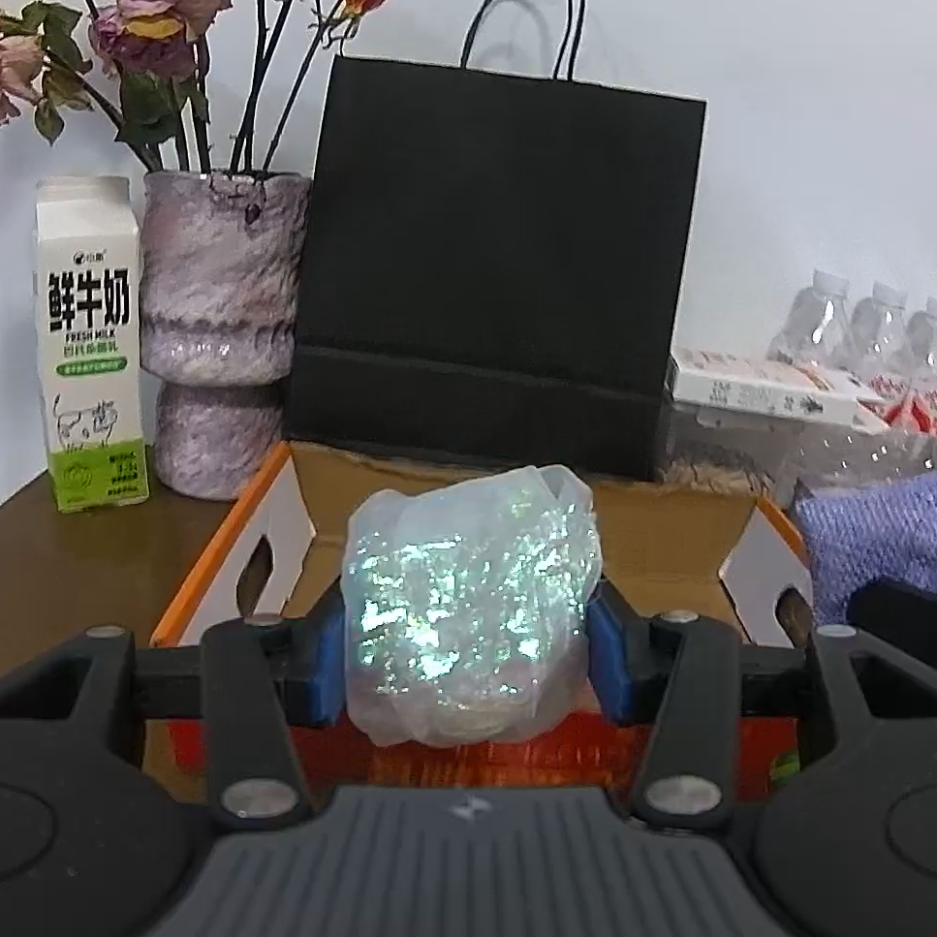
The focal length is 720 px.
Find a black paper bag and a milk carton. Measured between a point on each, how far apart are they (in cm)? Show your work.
Black paper bag: at (495, 237), depth ≈ 46.5 cm
Milk carton: at (86, 229), depth ≈ 42.5 cm
Offset across the image ≈ 27.4 cm
Depth offset = 46.5 - 42.5 = 4.0 cm
Total distance = sqrt(offset across the image^2 + depth offset^2) = sqrt(27.4^2 + 4.0^2) = 27.7 cm
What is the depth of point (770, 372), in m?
0.486
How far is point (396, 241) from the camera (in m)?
0.469
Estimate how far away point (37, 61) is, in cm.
34.4
